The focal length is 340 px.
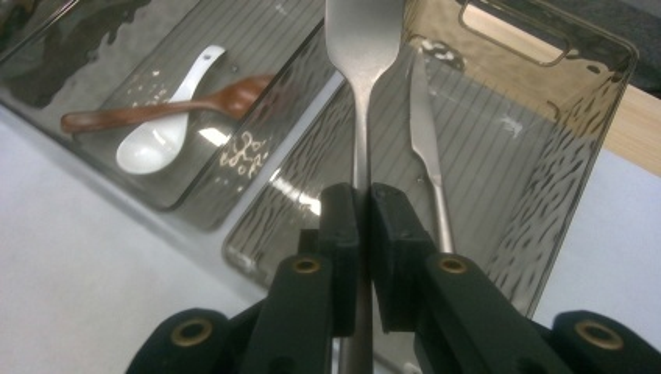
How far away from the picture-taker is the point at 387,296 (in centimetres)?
7.8

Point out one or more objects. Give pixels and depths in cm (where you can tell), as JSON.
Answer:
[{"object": "knife", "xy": [424, 147], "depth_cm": 28.0}, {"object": "fork", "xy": [359, 94]}]

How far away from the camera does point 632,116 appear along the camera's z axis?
0.293 m

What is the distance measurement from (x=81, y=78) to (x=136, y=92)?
0.131 ft

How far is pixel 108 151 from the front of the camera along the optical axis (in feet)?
0.896

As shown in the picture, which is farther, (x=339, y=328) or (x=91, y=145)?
(x=91, y=145)

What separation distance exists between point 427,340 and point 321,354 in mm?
32

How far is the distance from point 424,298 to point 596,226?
0.271 metres

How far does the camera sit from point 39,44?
0.223m

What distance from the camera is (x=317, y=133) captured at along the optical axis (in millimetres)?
216

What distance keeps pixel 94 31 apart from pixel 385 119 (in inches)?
9.20

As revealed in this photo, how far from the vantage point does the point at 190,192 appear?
18.9 centimetres

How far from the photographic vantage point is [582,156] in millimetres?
211

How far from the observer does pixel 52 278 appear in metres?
0.246

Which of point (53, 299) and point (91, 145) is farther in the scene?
point (91, 145)

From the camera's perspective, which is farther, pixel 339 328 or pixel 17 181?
pixel 17 181

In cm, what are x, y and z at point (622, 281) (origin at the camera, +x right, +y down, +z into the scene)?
(22.0, 7.1, 25.2)

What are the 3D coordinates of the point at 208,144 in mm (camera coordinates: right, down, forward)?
(-99, -35, 277)
